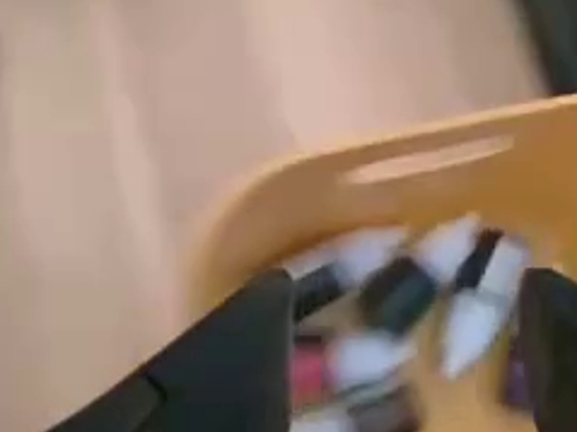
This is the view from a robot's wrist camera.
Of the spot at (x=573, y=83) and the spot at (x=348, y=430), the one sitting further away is the spot at (x=573, y=83).
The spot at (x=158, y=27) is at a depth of 27.1 centimetres.
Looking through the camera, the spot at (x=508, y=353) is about 25.5 centimetres away.
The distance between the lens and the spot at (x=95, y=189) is 25.8 centimetres.
